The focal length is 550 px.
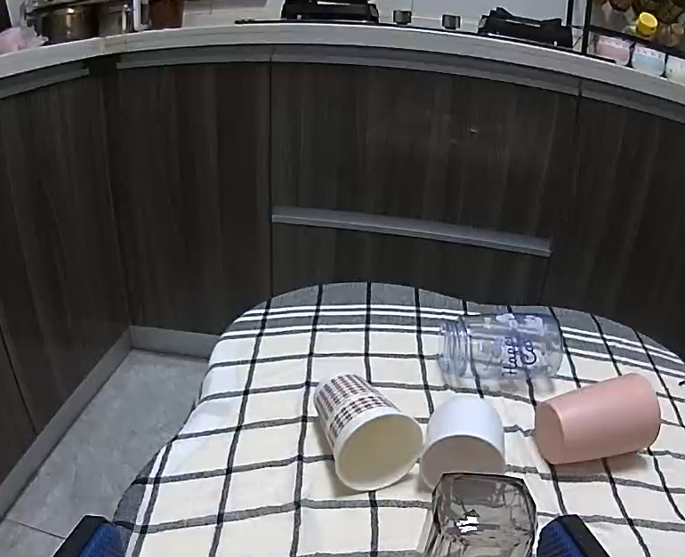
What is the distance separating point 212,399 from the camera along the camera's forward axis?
1.654 feet

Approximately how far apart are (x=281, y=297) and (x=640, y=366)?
0.460 metres

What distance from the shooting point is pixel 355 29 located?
93.3 centimetres

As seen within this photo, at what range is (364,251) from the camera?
1150 millimetres

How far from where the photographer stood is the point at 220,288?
125.0 cm

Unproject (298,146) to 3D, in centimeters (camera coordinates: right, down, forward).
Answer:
(-8.6, -26.6, 107.4)

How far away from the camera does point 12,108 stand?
0.794 metres

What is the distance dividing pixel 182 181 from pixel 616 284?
95.6cm

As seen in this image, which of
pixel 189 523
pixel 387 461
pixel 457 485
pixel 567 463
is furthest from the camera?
pixel 567 463

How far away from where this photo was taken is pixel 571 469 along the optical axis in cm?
43.8

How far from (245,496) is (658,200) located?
3.231 ft

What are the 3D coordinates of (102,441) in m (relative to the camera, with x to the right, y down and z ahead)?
(-0.533, 0.347, 1.087)

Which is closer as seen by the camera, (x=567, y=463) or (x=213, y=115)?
(x=567, y=463)

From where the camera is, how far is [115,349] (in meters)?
1.272

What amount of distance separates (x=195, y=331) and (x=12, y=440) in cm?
54.3

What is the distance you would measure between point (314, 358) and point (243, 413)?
115 millimetres

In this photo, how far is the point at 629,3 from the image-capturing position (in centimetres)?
118.5

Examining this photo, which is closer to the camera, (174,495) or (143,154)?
(174,495)

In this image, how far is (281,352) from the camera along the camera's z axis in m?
0.581

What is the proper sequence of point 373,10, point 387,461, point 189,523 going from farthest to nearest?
point 373,10, point 387,461, point 189,523

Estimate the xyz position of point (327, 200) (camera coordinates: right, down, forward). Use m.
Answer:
(-0.029, -0.160, 1.114)

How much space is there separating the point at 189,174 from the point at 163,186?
73mm
